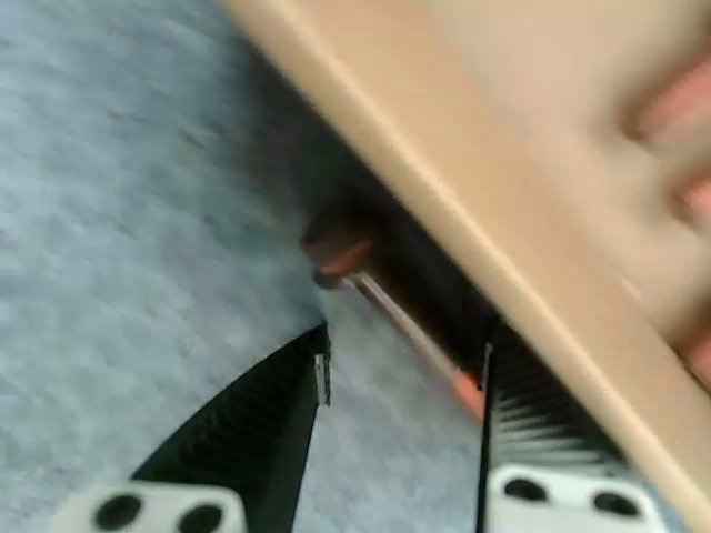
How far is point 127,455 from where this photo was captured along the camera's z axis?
12.8 cm

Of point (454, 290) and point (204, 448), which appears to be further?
point (454, 290)

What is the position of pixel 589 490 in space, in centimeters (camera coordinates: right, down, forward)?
(3.3, 3.2, 7.1)

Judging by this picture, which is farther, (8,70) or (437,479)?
(437,479)

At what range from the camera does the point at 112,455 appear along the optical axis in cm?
12.8

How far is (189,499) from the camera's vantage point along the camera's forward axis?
0.07m

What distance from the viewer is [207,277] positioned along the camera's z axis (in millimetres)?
111

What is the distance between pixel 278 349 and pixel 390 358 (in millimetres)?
27

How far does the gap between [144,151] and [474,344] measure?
0.09m

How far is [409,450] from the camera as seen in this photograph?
0.13 metres

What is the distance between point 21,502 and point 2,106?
10.3 cm

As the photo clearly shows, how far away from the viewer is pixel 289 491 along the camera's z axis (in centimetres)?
9.5

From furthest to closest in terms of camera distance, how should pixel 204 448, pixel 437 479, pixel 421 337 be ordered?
1. pixel 437 479
2. pixel 421 337
3. pixel 204 448

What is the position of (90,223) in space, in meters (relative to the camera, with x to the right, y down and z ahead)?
(-0.055, -0.009, 0.105)

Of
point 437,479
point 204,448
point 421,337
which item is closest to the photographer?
point 204,448

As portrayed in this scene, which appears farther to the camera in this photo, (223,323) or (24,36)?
(223,323)

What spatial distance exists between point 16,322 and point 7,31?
0.06m

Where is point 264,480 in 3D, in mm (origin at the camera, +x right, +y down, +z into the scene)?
(-15, 35, 83)

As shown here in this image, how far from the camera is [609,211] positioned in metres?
0.11

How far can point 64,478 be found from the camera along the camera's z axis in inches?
5.13

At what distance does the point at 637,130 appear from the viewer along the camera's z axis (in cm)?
10.0

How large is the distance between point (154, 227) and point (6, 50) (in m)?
0.04
